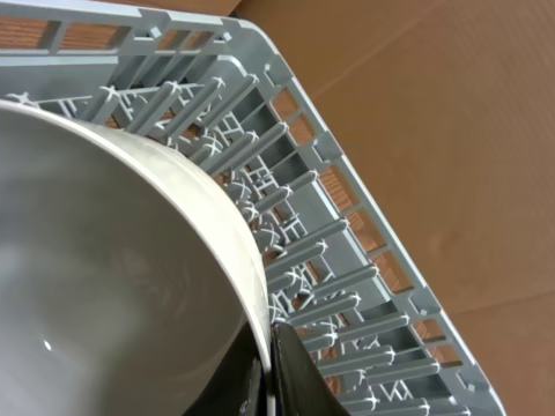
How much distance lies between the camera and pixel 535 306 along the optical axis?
0.481 m

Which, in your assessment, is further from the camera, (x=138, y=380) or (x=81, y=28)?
(x=81, y=28)

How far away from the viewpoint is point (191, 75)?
1.199ft

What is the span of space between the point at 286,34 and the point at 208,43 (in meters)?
0.244

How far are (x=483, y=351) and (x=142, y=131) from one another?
53.2cm

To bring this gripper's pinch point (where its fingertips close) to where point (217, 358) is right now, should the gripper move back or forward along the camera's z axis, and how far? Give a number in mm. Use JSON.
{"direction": "forward", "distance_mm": 39}

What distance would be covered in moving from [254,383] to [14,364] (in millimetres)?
114

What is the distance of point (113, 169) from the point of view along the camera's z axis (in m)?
0.112

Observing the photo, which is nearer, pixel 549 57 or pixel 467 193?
pixel 549 57

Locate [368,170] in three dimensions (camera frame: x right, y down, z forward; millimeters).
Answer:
(129, -54, 541)

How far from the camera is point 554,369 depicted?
0.492 metres

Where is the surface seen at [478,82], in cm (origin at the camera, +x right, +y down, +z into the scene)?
(23.5, -14.7, 44.4)

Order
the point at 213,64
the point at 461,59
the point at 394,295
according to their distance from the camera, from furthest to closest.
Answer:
the point at 461,59 > the point at 394,295 > the point at 213,64

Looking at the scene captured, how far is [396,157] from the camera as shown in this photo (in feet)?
1.697

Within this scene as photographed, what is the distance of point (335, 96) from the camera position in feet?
1.755

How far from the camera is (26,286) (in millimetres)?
135

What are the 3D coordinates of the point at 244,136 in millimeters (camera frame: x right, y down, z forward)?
(-27, -57, 300)

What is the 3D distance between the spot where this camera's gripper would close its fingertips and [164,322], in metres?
0.061

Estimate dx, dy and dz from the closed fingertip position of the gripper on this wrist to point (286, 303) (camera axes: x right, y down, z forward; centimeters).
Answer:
(1.1, 5.4, 25.6)

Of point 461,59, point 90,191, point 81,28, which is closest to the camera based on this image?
point 90,191

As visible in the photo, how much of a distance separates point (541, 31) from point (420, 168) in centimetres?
19.1

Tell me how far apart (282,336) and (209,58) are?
0.334 metres

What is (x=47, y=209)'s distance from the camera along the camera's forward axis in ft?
0.409

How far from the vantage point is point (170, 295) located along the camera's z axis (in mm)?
137

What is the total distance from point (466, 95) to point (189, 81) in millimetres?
326

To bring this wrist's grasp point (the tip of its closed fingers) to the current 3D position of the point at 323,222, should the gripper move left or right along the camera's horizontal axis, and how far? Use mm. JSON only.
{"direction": "right", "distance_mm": 51}

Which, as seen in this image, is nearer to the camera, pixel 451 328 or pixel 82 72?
pixel 82 72
